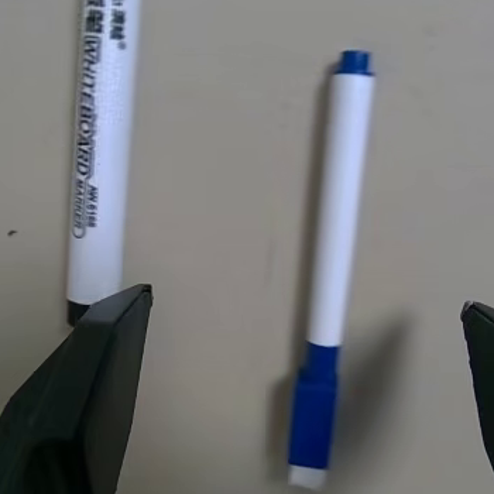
Give me the range from the camera to the blue-capped marker near (336,226).
13.6cm

How long is the blue-capped marker near (336,226) in reality?
11.4cm

